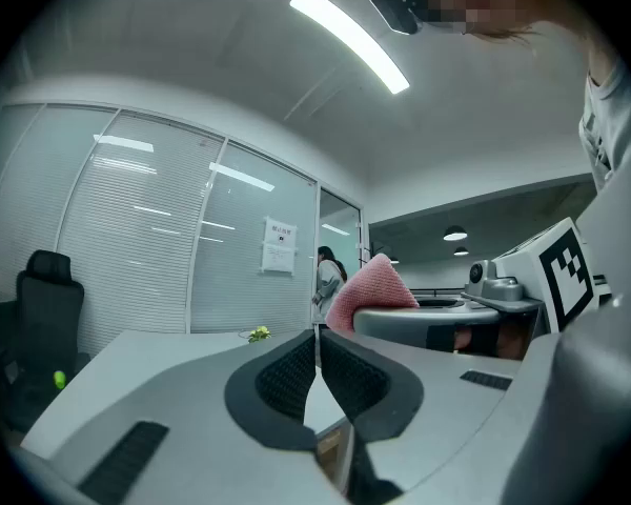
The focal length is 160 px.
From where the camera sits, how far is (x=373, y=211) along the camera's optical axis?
92.06 inches

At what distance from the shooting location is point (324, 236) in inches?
72.56

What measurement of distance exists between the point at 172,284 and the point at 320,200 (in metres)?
1.566

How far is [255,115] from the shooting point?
4.213ft

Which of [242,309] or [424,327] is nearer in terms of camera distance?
[424,327]

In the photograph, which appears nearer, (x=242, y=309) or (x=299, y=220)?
(x=242, y=309)

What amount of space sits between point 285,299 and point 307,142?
1832 mm

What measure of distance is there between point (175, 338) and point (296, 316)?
0.963 m

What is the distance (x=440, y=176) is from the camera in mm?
1564

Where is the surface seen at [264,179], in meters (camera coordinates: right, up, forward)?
(-0.461, 0.666, 1.329)

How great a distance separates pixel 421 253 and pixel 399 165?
2076 millimetres

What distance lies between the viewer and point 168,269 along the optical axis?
80.3cm

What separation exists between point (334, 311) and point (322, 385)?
0.576 metres

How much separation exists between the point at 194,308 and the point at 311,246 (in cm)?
114.8

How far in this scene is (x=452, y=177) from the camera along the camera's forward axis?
1.428 meters

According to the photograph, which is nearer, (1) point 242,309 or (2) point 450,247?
(1) point 242,309

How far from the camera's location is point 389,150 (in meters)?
2.228

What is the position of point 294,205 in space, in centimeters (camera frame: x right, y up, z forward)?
(-20.1, 46.2, 151.7)

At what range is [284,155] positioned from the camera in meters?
1.493

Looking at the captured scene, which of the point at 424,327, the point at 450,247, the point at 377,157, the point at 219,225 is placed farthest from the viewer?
the point at 450,247

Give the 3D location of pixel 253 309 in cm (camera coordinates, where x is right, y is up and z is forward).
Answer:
(-48.1, -45.0, 115.4)

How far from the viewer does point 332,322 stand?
0.438 ft

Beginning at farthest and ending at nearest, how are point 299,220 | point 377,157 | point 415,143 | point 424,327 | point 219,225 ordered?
point 377,157 → point 415,143 → point 299,220 → point 219,225 → point 424,327
